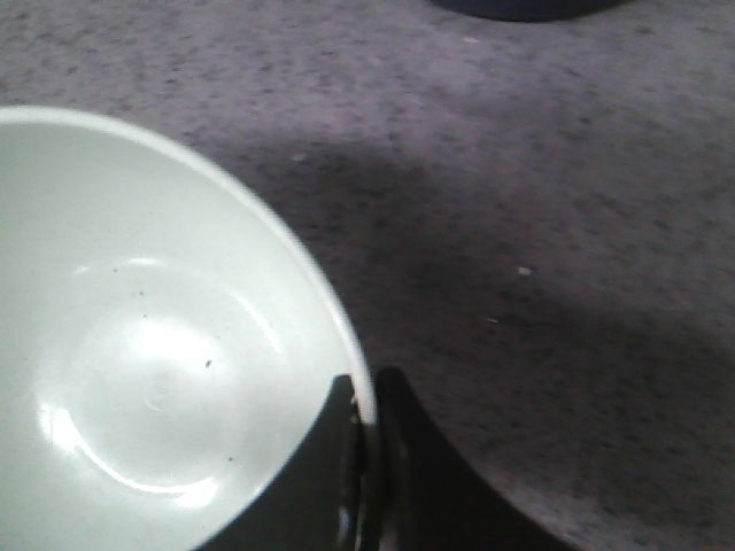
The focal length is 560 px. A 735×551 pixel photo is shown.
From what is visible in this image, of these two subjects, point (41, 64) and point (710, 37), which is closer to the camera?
point (710, 37)

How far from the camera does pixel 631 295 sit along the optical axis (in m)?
0.189

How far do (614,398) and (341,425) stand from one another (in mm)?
130

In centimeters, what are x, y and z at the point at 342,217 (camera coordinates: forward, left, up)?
(20.6, 0.8, 1.6)

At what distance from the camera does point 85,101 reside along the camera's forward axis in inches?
8.89

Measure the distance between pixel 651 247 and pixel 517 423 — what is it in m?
0.073

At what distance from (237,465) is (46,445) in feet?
0.160

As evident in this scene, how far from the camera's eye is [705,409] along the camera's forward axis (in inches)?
7.16

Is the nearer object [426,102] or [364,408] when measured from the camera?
[364,408]

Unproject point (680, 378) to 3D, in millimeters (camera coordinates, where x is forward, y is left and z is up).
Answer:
(184, -102, -37)

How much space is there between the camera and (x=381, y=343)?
20.0 centimetres

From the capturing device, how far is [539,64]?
0.200 meters

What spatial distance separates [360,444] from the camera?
89 mm

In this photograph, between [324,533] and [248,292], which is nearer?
[324,533]

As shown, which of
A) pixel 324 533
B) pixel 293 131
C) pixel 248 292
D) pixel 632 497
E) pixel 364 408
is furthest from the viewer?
pixel 293 131

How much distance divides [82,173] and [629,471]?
180mm

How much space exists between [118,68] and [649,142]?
199 millimetres

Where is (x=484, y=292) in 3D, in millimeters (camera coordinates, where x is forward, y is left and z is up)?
(196, -42, -10)

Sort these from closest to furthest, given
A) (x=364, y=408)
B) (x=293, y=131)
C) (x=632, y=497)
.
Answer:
(x=364, y=408) → (x=632, y=497) → (x=293, y=131)

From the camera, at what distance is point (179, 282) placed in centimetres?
13.9

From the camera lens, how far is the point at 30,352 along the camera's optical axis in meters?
0.142

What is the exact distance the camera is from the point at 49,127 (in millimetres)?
109

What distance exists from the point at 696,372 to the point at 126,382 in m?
0.171
